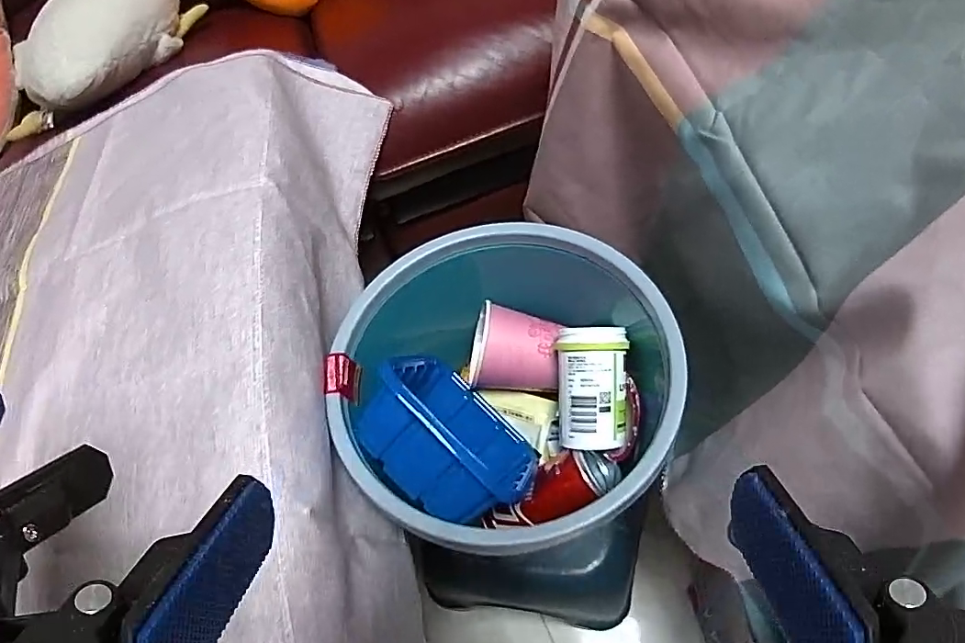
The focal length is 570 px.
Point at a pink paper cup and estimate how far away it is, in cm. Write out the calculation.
Location: (516, 347)
Edges: (507, 390), (528, 314)
Apparent span = √((528 − 507)² + (390 − 314)²) = 79 px
True span ≈ 6.2 cm
Distance from the camera = focal length × true span / apparent span = 570 × 6.2 / 79 = 44.7 cm
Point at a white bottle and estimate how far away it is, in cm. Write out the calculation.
Location: (591, 389)
Edges: (590, 327), (597, 452)
Apparent span = √((597 − 590)² + (452 − 327)²) = 125 px
True span ≈ 9.0 cm
Distance from the camera = focal length × true span / apparent span = 570 × 9.0 / 125 = 41.0 cm
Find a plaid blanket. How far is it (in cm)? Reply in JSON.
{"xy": [925, 95], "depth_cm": 19.2}
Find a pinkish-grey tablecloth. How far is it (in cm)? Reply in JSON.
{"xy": [162, 297], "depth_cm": 33.8}
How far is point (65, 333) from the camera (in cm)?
33.1
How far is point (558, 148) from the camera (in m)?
0.448
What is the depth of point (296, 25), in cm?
75.7
